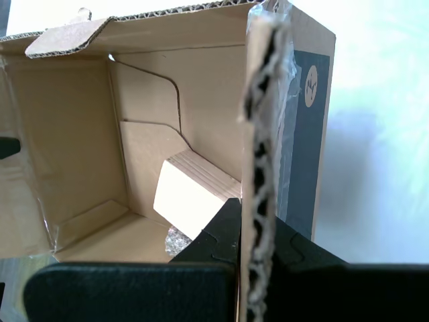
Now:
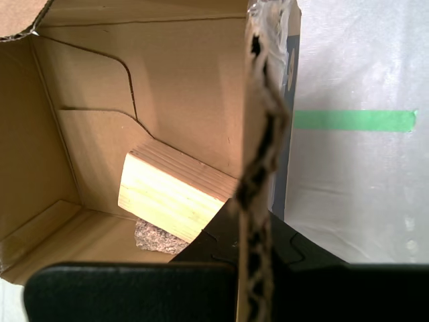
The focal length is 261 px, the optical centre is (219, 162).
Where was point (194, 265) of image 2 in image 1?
on the gripper
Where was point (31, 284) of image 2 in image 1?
on the gripper
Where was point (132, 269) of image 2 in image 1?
on the gripper
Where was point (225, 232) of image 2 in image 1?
on the gripper
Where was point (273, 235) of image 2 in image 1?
on the gripper
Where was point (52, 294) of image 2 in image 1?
on the gripper
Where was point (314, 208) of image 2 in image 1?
hidden
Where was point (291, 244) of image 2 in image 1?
on the gripper
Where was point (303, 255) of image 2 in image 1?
on the gripper
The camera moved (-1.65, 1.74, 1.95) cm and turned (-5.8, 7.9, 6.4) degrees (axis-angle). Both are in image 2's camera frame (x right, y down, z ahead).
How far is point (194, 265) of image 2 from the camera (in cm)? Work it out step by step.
Match in image 1: it moves with the camera, so can't triangulate
Depth ~ 3.5 cm
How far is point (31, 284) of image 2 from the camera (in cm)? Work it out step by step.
Match in image 1: it moves with the camera, so can't triangulate
Depth ~ 3.5 cm
